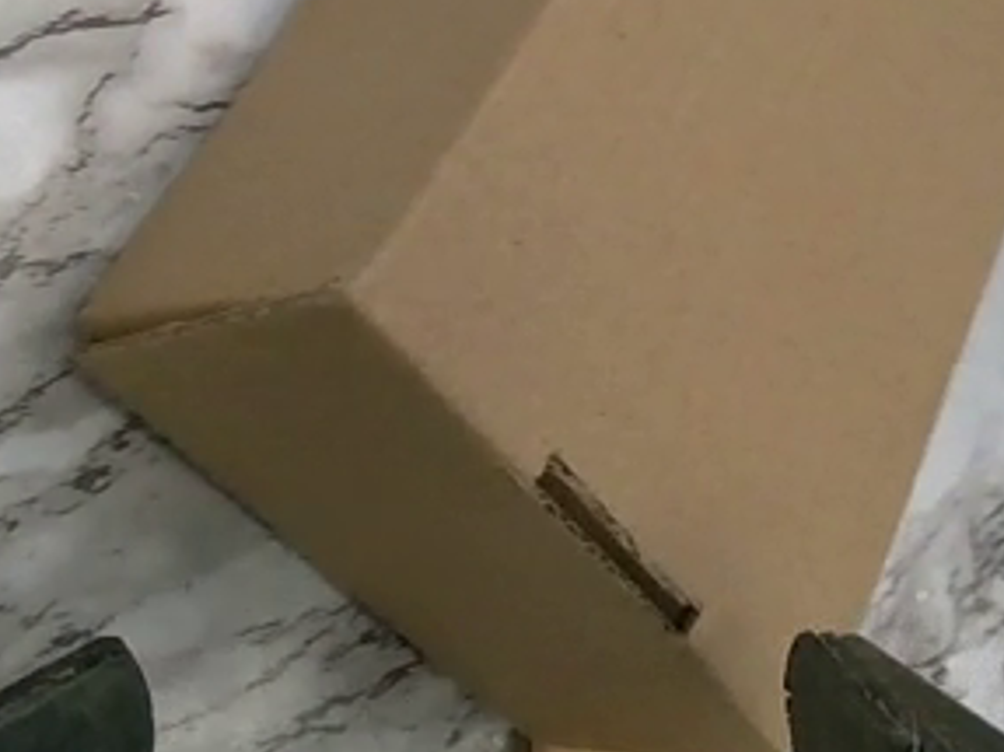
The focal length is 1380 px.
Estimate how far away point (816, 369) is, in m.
0.178
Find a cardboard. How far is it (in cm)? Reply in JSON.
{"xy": [557, 292], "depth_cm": 14.5}
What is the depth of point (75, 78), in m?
0.167
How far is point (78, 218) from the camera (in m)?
0.167
